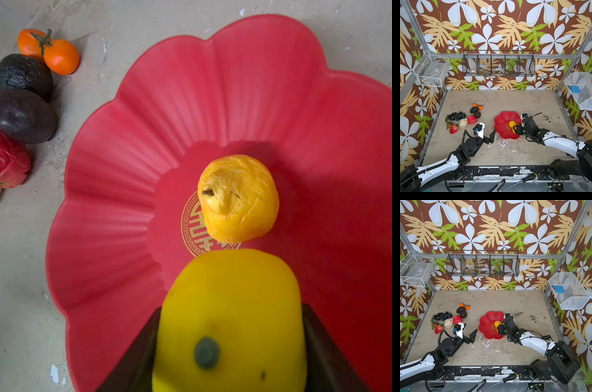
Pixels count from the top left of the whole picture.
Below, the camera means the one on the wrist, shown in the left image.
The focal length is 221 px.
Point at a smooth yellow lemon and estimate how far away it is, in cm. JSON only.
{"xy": [233, 306], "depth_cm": 6.8}
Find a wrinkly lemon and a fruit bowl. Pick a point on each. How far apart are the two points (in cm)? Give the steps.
Wrinkly lemon: at (238, 200), depth ~ 12.1 cm
Fruit bowl: at (355, 136), depth ~ 11.7 cm
Gap in the image plane ~ 7.0 cm
Depth gap = 12.1 - 11.7 = 0.4 cm
Distance = sqrt(gap in the image plane**2 + depth gap**2) = sqrt(7.0**2 + 0.4**2) = 7.0 cm
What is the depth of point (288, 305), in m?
0.073
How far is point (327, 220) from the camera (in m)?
0.133
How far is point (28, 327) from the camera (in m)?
0.253
